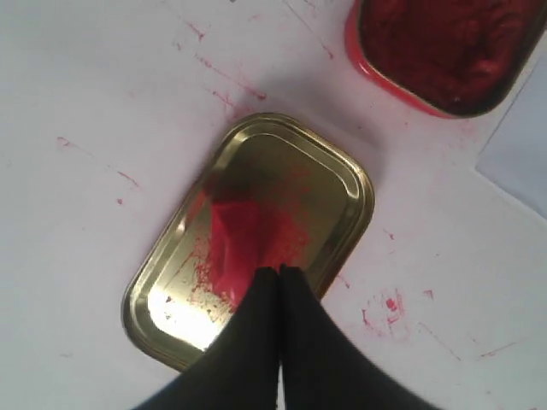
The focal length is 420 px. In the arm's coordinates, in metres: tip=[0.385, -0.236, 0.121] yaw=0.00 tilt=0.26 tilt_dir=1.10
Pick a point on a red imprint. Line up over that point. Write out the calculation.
Red imprint: at (331, 55)
Spot straight below the gripper: (254, 228)
Offset right in the picture ≈ 0.038 m
Offset up in the picture ≈ 0.083 m
Picture right, in the arm's axes = (cos(yaw), sin(yaw)) = (cos(0.00), sin(0.00)) = (1.000, 0.000)
Picture up, in the arm's axes = (-sin(yaw), cos(yaw)) = (0.000, 1.000)
Move = offset right * picture right + offset up * picture up = 0.038 * (1.000, 0.000) + 0.083 * (0.000, 1.000) = (0.038, 0.083) m
Goal = tip + move = (0.385, -0.236) + (0.038, 0.083) = (0.423, -0.153) m
Length of the move = sqrt(0.038^2 + 0.083^2) = 0.091 m
Lined up already (within 0.02 m)? 0.091 >= 0.02, so no
